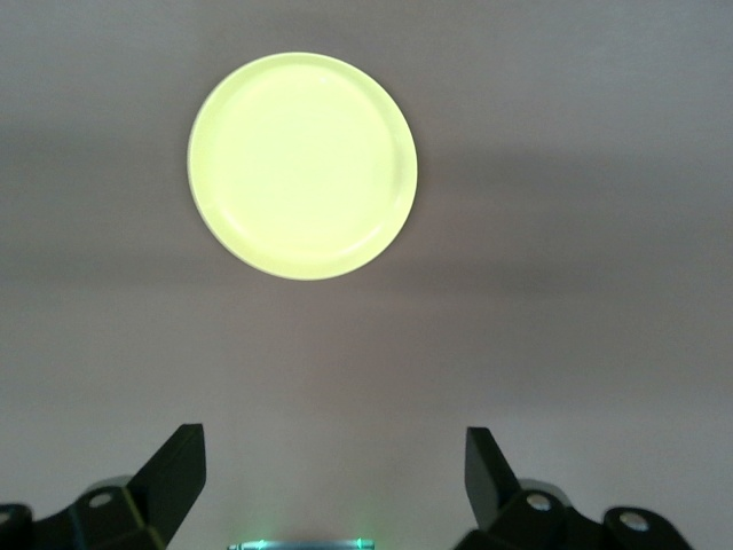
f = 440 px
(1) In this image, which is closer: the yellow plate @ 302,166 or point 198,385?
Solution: The yellow plate @ 302,166 is closer to the camera.
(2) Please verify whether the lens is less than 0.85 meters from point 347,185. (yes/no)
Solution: Yes
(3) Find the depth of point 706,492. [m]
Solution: 0.573 meters or so.
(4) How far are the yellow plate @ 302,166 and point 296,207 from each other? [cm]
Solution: Around 3.6 centimeters.
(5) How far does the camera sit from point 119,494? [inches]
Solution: Looks like 4.3 inches.
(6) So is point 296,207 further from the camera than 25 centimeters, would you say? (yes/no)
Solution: Yes
